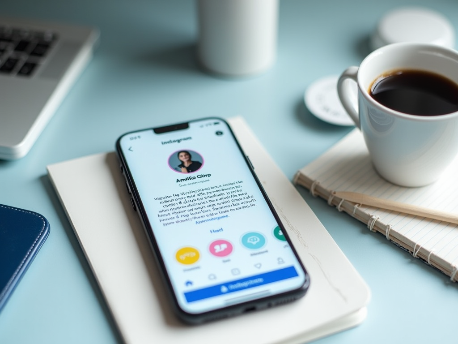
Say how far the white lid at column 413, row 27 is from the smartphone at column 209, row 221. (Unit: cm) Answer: 27.2
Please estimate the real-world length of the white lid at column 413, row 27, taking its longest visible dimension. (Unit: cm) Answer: 6.4
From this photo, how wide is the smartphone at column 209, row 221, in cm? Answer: 8.0
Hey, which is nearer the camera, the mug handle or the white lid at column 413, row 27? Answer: mug handle
